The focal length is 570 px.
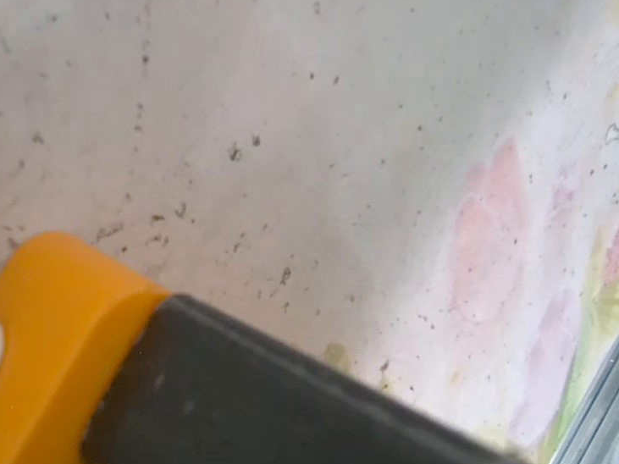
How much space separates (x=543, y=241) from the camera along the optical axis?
0.845ft

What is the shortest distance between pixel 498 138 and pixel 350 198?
0.249 feet

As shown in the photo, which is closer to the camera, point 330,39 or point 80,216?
point 80,216

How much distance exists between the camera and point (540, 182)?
0.24 m

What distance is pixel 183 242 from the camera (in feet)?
0.39

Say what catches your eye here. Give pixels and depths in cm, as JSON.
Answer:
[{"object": "socket", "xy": [9, 433], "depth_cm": 7.1}]

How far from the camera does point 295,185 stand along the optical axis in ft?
0.46

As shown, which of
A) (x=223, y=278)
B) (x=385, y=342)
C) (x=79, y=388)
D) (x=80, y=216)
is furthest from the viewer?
(x=385, y=342)

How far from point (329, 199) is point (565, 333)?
7.78 inches

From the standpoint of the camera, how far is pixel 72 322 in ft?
0.25

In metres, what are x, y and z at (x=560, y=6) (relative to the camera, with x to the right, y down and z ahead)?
(0.082, -0.072, 0.221)

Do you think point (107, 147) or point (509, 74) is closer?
point (107, 147)

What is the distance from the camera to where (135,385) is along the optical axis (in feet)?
0.24

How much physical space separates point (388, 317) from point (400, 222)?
0.03m

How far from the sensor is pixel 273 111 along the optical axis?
0.13 m

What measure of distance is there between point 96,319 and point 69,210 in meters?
0.03

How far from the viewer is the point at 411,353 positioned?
0.20 meters

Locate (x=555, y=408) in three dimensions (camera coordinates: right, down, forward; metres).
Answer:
(0.121, 0.085, 0.319)
